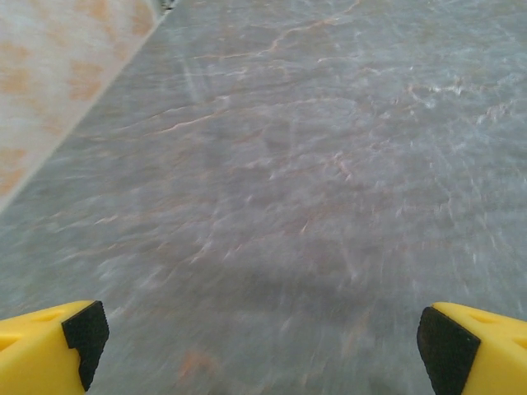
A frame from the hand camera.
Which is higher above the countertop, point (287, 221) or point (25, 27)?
It's point (25, 27).
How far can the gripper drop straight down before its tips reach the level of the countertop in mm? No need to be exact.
I'd estimate 65 millimetres.
